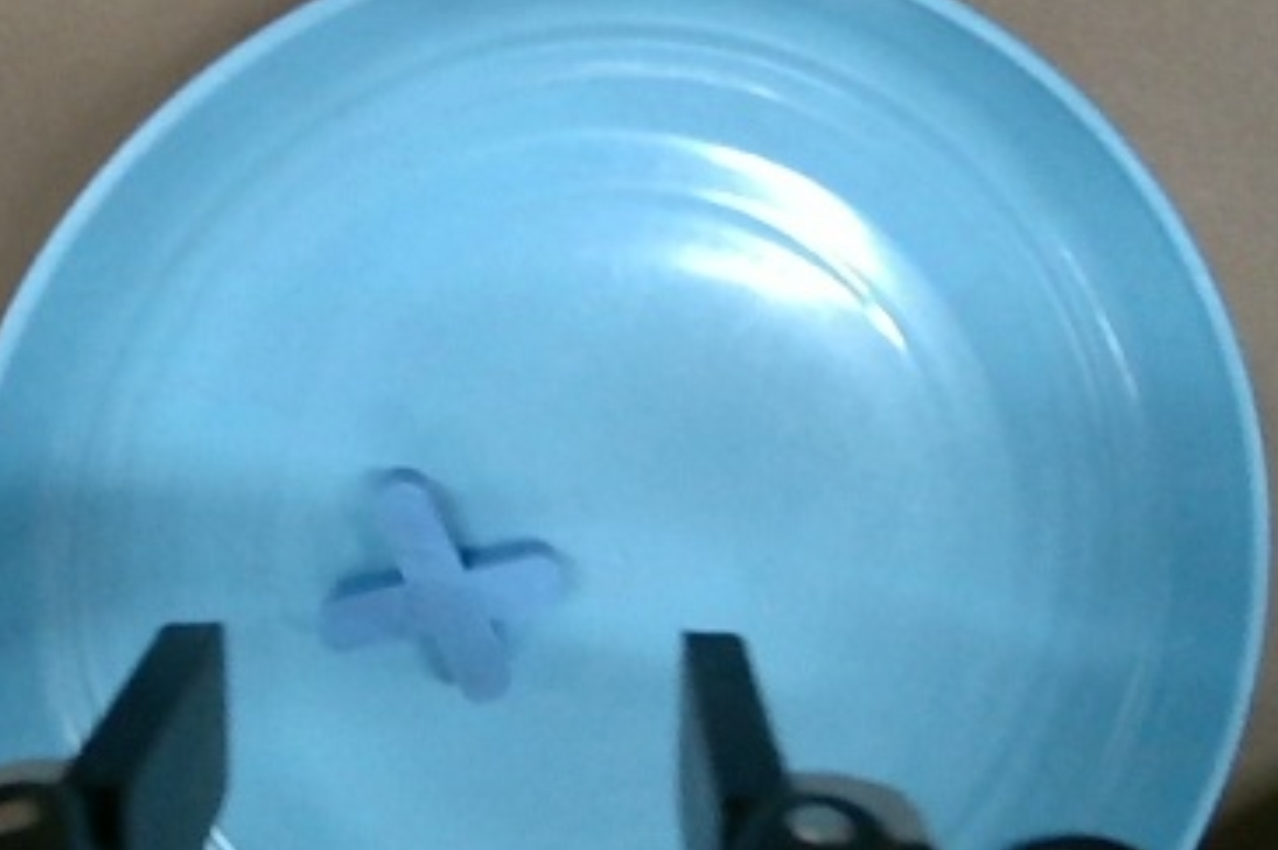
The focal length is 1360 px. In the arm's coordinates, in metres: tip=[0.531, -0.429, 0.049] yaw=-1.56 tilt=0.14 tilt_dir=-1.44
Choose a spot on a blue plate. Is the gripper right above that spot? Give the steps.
Blue plate: pixel (947, 316)
Where the gripper would land: (429, 604)
Offset right in the picture ≈ 0.084 m
Offset up in the picture ≈ 0.042 m
Picture right, in the arm's axes = (cos(yaw), sin(yaw)) = (cos(-1.56), sin(-1.56)) = (0.011, -1.000)
Picture up, in the arm's axes = (-sin(yaw), cos(yaw)) = (1.000, 0.011)
Move = offset right * picture right + offset up * picture up = 0.084 * (0.011, -1.000) + 0.042 * (1.000, 0.011) = (0.043, -0.084) m
New position = tip + move = (0.531, -0.429) + (0.043, -0.084) = (0.574, -0.513) m
Length of the move = sqrt(0.043^2 + (-0.084)^2) = 0.094 m
Lined up (within 0.02 m)? 0.094 >= 0.02, so no
